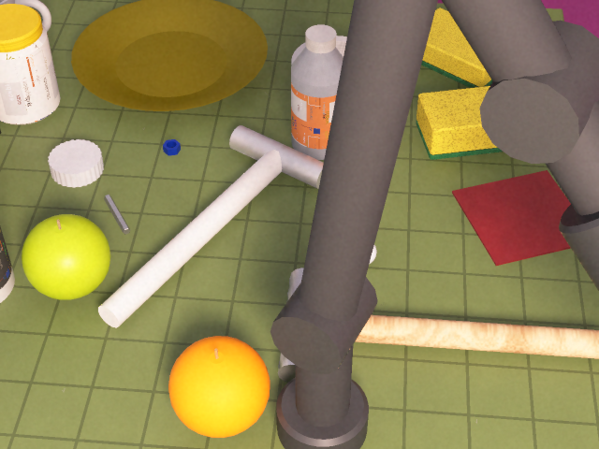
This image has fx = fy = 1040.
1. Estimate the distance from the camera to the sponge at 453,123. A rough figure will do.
Roughly 107 cm.
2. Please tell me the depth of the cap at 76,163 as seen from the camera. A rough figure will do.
Roughly 106 cm.
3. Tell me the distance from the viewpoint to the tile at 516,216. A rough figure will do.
Roughly 103 cm.
